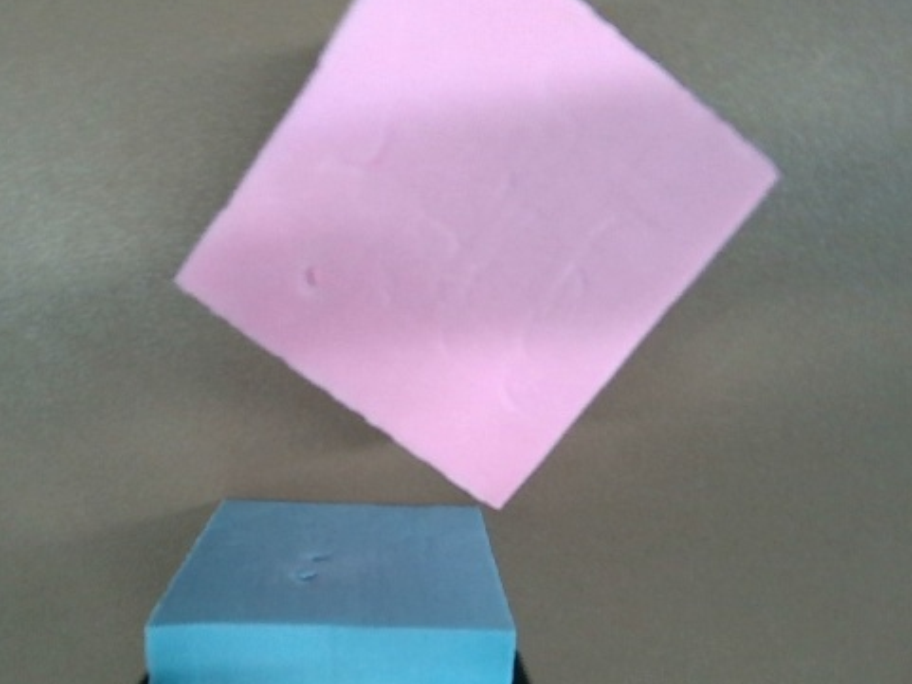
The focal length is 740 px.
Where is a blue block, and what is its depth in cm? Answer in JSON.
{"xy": [330, 641], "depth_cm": 12.1}
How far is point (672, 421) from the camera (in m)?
0.17
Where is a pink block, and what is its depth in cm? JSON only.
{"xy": [486, 196], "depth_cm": 9.9}
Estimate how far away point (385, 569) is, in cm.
14.2
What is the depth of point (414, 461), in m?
0.17
